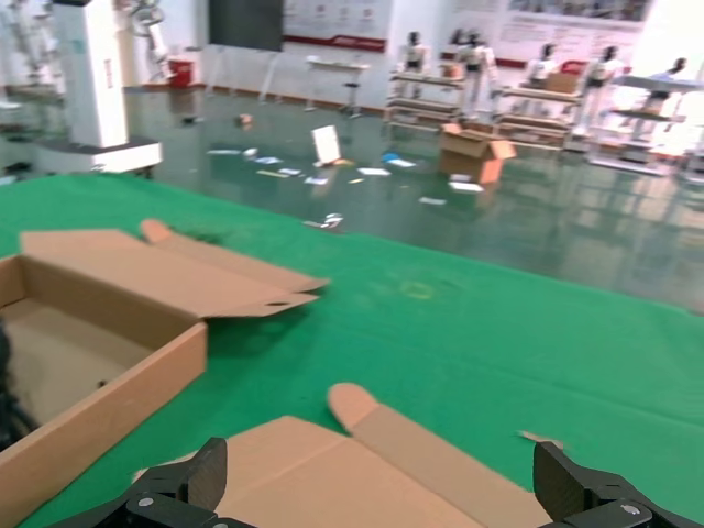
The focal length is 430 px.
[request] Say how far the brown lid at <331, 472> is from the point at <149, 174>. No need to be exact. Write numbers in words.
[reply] Three hundred fifty-six centimetres.
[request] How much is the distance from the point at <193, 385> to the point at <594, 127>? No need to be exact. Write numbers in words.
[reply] Six hundred twenty-eight centimetres.
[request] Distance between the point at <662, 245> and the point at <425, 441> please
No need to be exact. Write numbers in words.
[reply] Three hundred eighty-one centimetres.
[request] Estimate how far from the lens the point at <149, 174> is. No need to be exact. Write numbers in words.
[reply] Three hundred thirty-six centimetres.
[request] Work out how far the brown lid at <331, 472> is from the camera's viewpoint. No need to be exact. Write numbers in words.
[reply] Thirty centimetres.
